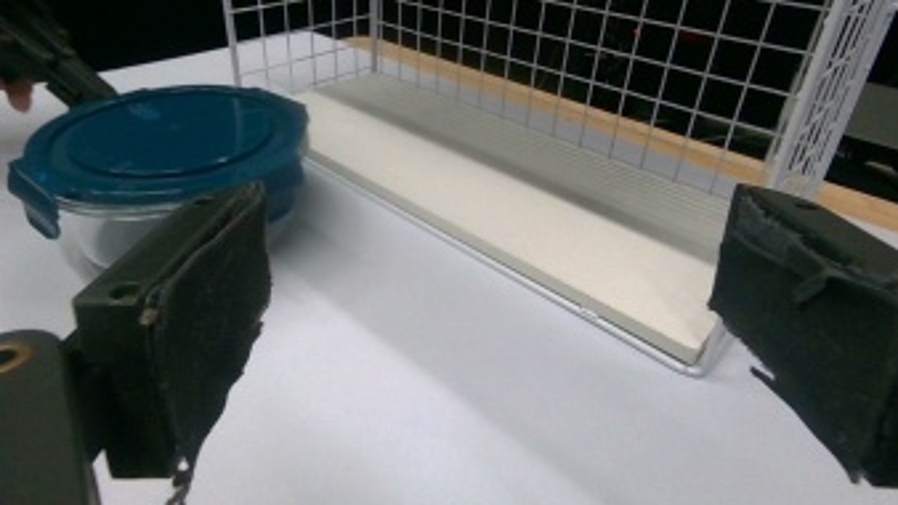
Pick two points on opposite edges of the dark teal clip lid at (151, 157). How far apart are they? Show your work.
Physical size ≈ 14.4 cm
Opposite edges: (13, 168), (304, 147)
Apparent size = √((304 - 13)² + (168 - 147)²) = 292 px
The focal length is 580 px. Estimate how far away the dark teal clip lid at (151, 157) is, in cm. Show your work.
Distance = focal length · physical size / apparent size = 580 · 14.4 / 292 = 28.6 cm
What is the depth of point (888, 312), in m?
0.07
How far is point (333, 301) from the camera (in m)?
0.31
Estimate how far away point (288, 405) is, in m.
0.25
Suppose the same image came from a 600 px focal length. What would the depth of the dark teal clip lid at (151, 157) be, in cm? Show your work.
Distance = focal length · physical size / apparent size = 600 · 14.4 / 292 = 29.6 cm
